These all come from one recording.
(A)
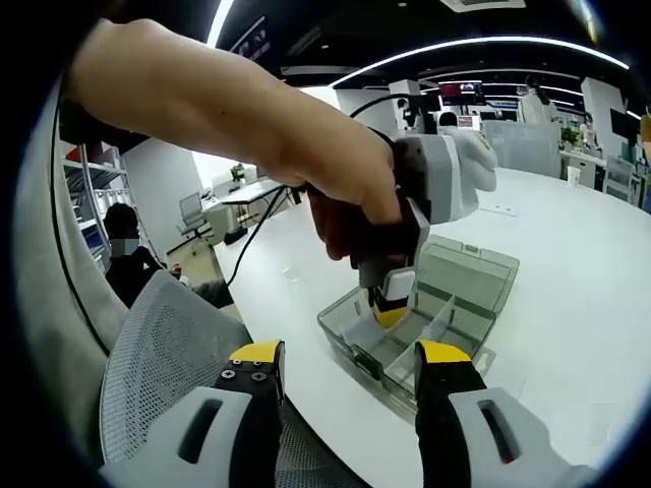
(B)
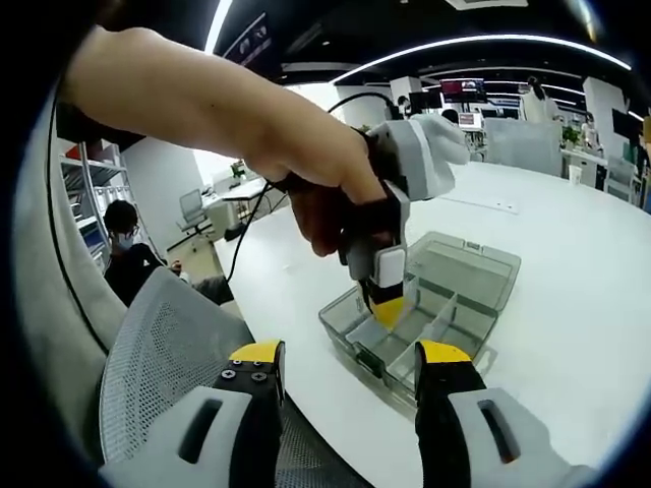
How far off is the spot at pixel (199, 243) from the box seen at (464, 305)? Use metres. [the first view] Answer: 4.423
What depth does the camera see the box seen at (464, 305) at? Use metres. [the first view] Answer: 0.199
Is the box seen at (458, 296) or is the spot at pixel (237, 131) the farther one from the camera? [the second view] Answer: box seen at (458, 296)
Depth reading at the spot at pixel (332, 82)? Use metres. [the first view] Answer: 4.049
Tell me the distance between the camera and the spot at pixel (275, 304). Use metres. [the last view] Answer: 0.331
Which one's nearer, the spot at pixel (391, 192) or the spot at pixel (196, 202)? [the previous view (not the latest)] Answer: spot at pixel (391, 192)
